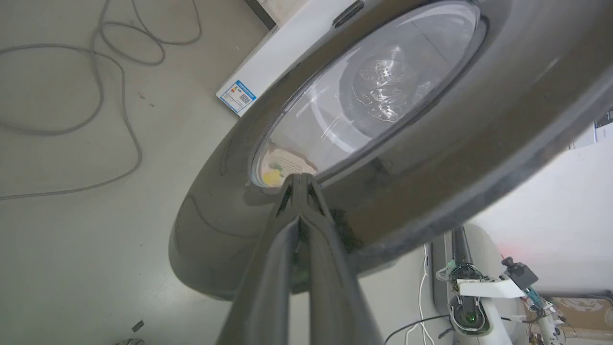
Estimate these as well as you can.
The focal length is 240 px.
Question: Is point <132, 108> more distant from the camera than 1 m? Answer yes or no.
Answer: no

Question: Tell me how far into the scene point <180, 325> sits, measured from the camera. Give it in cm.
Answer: 50 cm

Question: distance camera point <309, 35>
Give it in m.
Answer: 0.48 m

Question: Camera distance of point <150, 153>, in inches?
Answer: 22 in

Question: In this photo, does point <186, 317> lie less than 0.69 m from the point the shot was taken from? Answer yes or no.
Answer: yes

